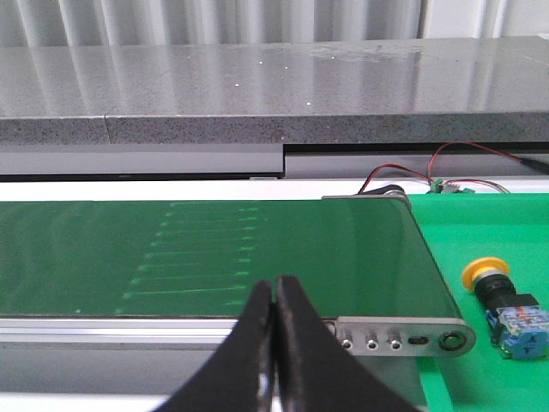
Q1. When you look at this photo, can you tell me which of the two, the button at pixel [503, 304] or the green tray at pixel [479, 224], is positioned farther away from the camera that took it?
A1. The green tray

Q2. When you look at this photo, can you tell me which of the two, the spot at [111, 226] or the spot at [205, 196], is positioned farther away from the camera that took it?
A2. The spot at [205, 196]

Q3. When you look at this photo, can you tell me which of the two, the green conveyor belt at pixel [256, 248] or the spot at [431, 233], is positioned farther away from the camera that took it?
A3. The spot at [431, 233]

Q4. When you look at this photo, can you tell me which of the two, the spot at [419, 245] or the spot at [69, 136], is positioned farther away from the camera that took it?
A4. The spot at [69, 136]

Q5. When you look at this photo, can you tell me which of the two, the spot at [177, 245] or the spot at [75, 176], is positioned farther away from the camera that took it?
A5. The spot at [75, 176]

